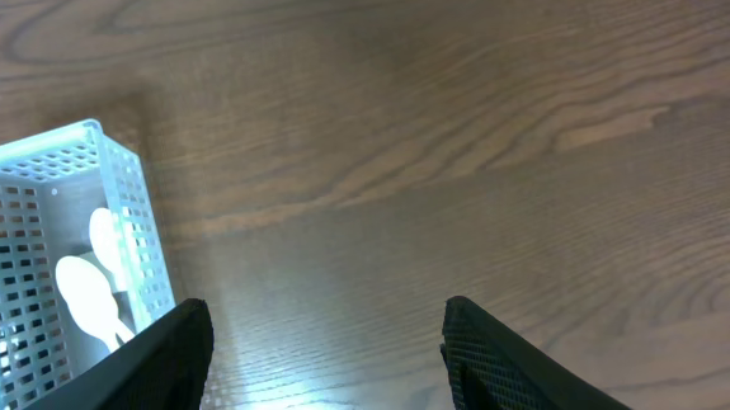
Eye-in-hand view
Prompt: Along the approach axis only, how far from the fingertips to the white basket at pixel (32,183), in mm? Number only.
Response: 281

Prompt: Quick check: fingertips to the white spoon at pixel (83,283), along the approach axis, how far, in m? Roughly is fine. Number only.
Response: 0.23

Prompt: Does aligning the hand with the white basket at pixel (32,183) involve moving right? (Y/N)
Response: N

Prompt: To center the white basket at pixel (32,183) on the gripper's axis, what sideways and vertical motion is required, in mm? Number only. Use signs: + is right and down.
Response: [-278, 95]

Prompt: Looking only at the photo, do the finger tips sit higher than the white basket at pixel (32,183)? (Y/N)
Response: N

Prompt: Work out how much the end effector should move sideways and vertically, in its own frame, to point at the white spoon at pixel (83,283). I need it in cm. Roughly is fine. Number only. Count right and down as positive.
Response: [-22, 17]

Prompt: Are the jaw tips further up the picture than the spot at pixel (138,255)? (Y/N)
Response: N

